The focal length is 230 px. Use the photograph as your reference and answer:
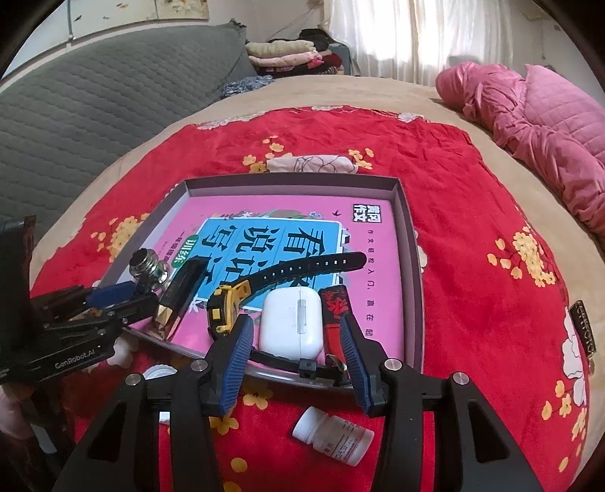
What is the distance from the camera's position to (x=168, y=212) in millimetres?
287

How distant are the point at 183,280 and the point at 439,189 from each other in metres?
0.333

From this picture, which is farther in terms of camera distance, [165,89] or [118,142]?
[165,89]

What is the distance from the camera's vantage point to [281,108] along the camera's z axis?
0.568 meters

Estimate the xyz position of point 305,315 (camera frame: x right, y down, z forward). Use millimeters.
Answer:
(5, 38, 155)

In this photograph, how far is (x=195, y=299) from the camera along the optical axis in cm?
19.9

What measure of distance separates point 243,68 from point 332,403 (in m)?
1.825

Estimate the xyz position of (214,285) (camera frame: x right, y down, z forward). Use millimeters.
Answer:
(-77, 24, 208)

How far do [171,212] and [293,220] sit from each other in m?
0.179

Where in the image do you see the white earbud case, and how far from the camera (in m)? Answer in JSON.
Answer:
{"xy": [293, 327], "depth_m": 0.149}

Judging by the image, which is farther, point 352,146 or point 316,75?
point 316,75

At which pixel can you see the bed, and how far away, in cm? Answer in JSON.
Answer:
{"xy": [473, 212], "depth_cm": 24.2}

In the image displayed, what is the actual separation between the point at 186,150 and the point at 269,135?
0.219 metres

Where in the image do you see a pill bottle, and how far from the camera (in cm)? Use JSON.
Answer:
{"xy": [335, 435], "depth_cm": 10.6}

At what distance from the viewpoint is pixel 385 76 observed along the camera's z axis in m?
1.835

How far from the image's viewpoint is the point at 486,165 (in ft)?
1.110

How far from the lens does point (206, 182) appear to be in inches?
12.02

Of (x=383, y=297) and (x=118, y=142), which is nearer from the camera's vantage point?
(x=383, y=297)

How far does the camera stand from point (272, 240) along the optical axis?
0.237 m

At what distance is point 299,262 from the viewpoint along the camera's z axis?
0.629 ft
